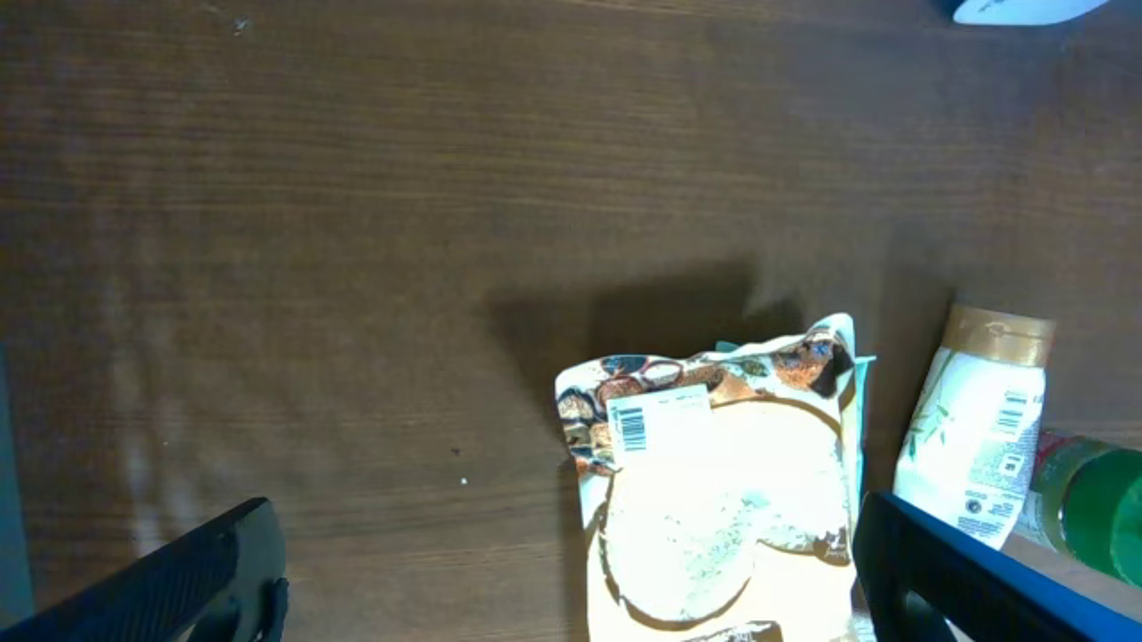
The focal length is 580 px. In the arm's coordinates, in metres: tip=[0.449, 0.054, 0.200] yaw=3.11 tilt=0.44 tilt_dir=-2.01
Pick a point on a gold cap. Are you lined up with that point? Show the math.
Gold cap: at (1005, 337)
Where the gripper would land: (497, 364)
Error right in the image ≈ 0.264 m
Error up in the image ≈ 0.016 m
Image right, in the arm's axes = (cos(yaw), sin(yaw)) = (cos(3.11), sin(3.11)) = (-1.000, 0.032)
Image up, in the arm's axes = (-sin(yaw), cos(yaw)) = (-0.032, -1.000)
Move = error right × image right + error up × image up = 0.264 × (-1.000, 0.032) + 0.016 × (-0.032, -1.000) = (-0.265, -0.008) m
New position = tip + move = (0.449, 0.054) + (-0.265, -0.008) = (0.184, 0.046) m
Length of the move = √((-0.265)² + (-0.008)²) = 0.265 m
Lined up (within 0.02 m)? 0.265 ≥ 0.02, so no
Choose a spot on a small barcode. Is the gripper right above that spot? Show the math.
Small barcode: at (632, 425)
Where the gripper would land: (497, 364)
Error right in the image ≈ 0.063 m
Error up in the image ≈ -0.026 m
Image right, in the arm's axes = (cos(yaw), sin(yaw)) = (cos(3.11), sin(3.11)) = (-1.000, 0.032)
Image up, in the arm's axes = (-sin(yaw), cos(yaw)) = (-0.032, -1.000)
Move = error right × image right + error up × image up = 0.063 × (-1.000, 0.032) + (-0.026) × (-0.032, -1.000) = (-0.062, 0.028) m
New position = tip + move = (0.449, 0.054) + (-0.062, 0.028) = (0.387, 0.082) m
Length of the move = √((-0.062)² + 0.028²) = 0.068 m
Lined up (within 0.02 m)? 0.068 ≥ 0.02, so no
